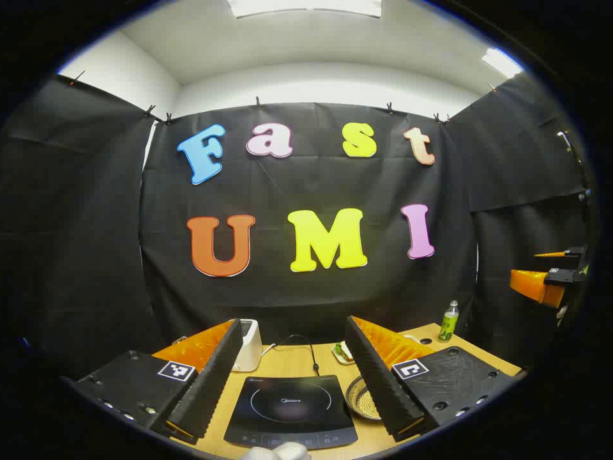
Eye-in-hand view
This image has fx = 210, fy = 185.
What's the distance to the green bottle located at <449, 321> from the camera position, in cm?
53.8 cm
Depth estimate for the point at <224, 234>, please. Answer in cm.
81.6 cm
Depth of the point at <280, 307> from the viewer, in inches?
31.2 in
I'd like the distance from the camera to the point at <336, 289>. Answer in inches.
32.8 in
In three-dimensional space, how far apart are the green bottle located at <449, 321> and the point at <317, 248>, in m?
0.646 m
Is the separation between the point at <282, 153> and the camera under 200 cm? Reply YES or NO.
YES
